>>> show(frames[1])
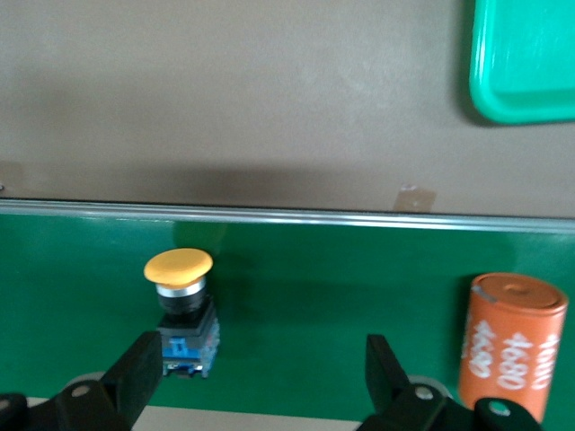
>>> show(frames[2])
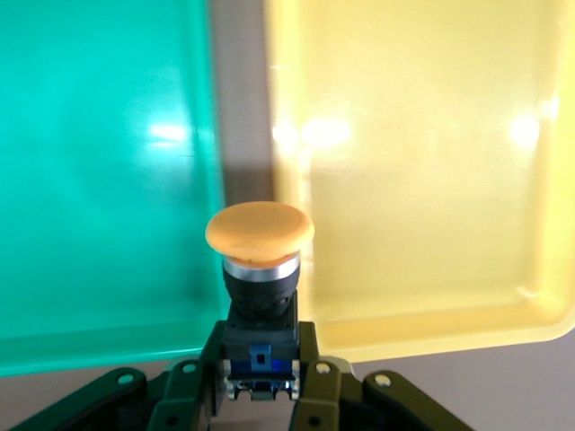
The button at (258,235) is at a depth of 125 millimeters.
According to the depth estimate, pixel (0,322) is 279 millimeters from the camera.
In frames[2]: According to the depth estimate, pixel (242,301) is 132 millimeters from the camera.
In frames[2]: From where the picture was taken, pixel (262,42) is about 263 millimeters away.
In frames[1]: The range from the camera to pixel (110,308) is 242 millimeters.
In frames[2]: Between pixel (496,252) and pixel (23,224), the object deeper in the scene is pixel (496,252).
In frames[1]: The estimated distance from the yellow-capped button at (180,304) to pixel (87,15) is 228 millimeters.
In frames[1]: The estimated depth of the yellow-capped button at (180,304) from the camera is 208 millimeters.
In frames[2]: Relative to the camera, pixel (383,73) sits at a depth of 276 millimeters.
